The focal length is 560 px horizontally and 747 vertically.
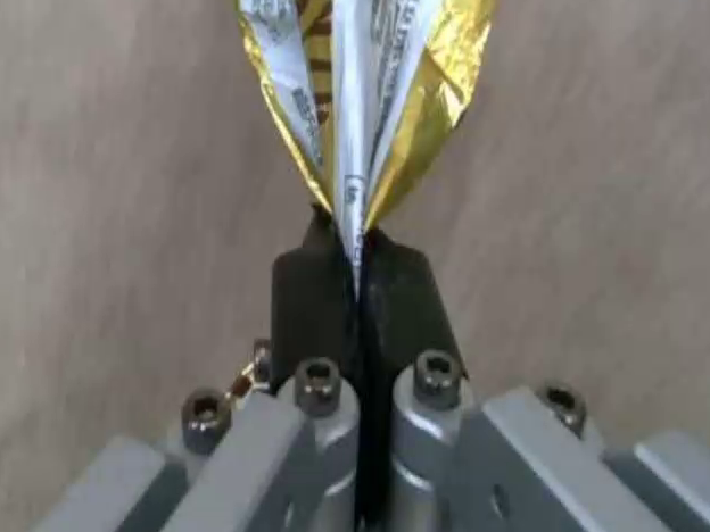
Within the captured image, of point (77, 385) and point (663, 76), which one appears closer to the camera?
point (77, 385)

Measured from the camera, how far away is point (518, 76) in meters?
0.214

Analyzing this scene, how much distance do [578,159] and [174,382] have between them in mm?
154

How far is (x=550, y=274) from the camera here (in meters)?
0.200

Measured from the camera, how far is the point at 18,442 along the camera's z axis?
172 millimetres

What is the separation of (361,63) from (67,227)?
0.127 meters

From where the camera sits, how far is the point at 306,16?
0.395 feet

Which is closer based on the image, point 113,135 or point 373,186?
point 373,186

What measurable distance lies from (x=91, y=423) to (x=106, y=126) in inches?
3.18

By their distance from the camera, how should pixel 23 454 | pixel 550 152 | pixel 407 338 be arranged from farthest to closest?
pixel 550 152, pixel 23 454, pixel 407 338

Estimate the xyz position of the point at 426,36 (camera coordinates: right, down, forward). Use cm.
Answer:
(1.5, -3.7, 12.1)

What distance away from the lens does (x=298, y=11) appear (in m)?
0.121

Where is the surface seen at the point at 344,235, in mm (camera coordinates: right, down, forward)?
(-3, -5, 120)

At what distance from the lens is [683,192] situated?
0.691 feet

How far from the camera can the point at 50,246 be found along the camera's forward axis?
0.607ft

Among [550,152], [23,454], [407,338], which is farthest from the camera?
[550,152]

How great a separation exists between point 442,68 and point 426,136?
11mm

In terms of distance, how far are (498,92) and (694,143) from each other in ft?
0.232

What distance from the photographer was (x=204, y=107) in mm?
200

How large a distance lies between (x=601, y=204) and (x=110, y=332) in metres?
0.175

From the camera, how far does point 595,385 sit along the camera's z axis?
19.3 centimetres

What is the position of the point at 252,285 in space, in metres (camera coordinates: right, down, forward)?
(-0.036, 0.005, 0.190)

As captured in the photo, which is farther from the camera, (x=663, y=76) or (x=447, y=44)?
(x=663, y=76)
